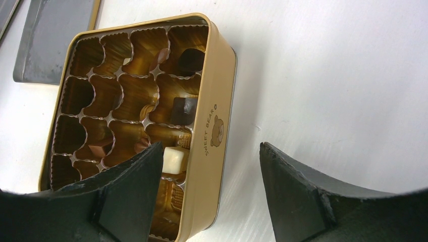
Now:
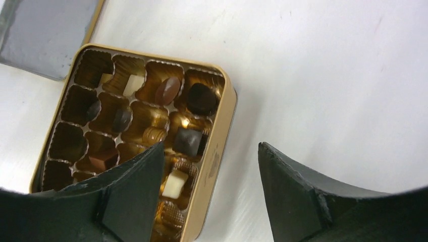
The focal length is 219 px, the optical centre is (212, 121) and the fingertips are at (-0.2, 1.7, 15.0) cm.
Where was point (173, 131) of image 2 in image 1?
[169, 105]
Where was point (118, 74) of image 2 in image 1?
[110, 58]
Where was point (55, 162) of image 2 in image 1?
[59, 156]
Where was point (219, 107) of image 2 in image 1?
[205, 59]
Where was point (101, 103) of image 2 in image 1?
[95, 88]
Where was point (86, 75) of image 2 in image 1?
[83, 68]
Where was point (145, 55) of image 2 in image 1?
[127, 26]
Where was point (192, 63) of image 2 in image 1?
[173, 20]
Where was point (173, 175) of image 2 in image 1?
[170, 148]
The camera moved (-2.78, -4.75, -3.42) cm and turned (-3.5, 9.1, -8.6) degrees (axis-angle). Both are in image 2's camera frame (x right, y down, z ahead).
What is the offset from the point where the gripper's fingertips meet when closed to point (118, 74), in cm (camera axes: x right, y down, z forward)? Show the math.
Same point in image 1: (110, 58)
Lens distortion: small
Without the rotation = (110, 58) rotated by (3.5, -9.1, 8.6) degrees = (74, 18)
Parallax in y = 18 - 74 = -56 px
Pixels from centre = 18 - 121 = -103 px
Depth = (focal length × move down - pixels from centre × move ahead) / parallax = (219 × (-4.75) - (-103) × (-3.42)) / (-56) = (-1040.25 - 352.26) / (-56) = -1392.51 / (-56) = 24.9 cm
Right of the camera ≈ -10.8 cm
Down from the camera ≈ -5.4 cm
Offset = (right, down, depth) - fingertips = (-10.8, -5.4, 24.9) - (-0.2, 1.7, 15.0) = (-10.6, -7.1, 9.9) cm
Would closing now pinch that exact spot? no
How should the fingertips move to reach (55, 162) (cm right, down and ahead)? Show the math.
Same point in image 1: (59, 156)
Lens distortion: small
Without the rotation = (59, 156) rotated by (3.5, -9.1, 8.6) degrees = (-2, 117)
Parallax in x = -2 - 55 = -57 px
Pixels from centre = -2 - 212 = -214 px
Depth = (focal length × move right - pixels from centre × move ahead) / parallax = (219 × (-2.78) - (-214) × (-3.42)) / (-57) = (-608.82 - 731.88) / (-57) = -1340.7 / (-57) = 23.5 cm
Right of the camera ≈ -17.1 cm
Down from the camera ≈ 4.4 cm
Offset = (right, down, depth) - fingertips = (-17.1, 4.4, 23.5) - (-0.2, 1.7, 15.0) = (-16.9, 2.7, 8.5) cm
Would closing now pinch that exact spot? no
